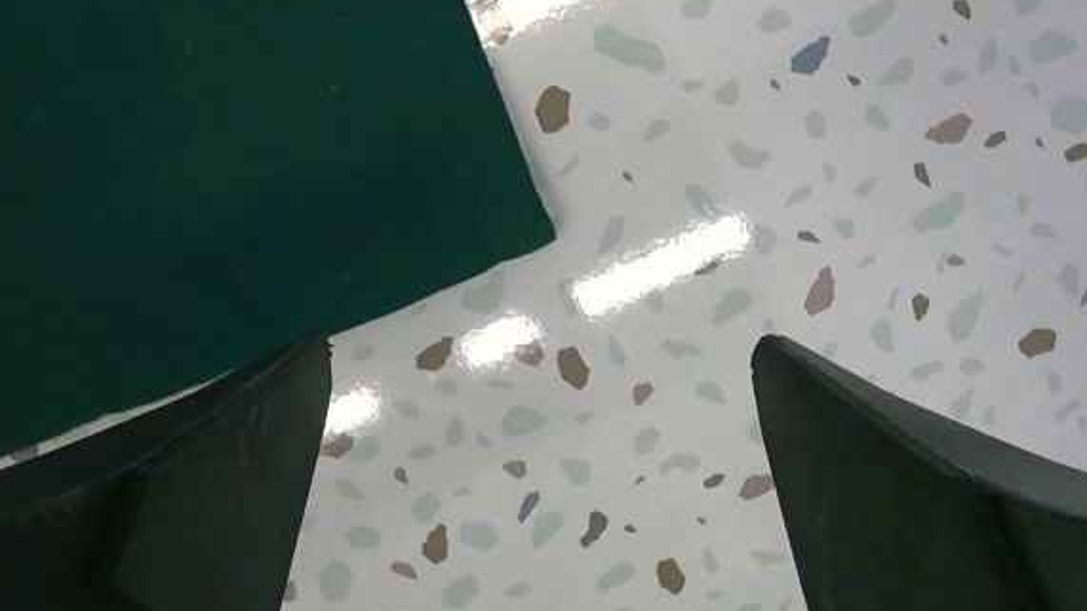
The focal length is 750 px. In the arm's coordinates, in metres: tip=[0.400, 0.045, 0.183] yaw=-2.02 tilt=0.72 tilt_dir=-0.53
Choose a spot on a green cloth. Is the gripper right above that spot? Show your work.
Green cloth: pixel (217, 130)
Where the gripper would land: (514, 243)
Error right in the picture ≈ -0.117 m
Error up in the picture ≈ 0.047 m
Picture right, in the arm's axes = (cos(yaw), sin(yaw)) = (cos(-2.02), sin(-2.02)) = (-0.434, -0.901)
Picture up, in the arm's axes = (-sin(yaw), cos(yaw)) = (0.901, -0.434)
Move = error right · picture right + error up · picture up = -0.117 · (-0.434, -0.901) + 0.047 · (0.901, -0.434) = (0.093, 0.085) m
Goal = tip + move = (0.400, 0.045) + (0.093, 0.085) = (0.493, 0.130) m
Length of the move = √(0.093² + 0.085²) = 0.126 m
Lined up (within 0.02 m)? 0.126 ≥ 0.02, so no
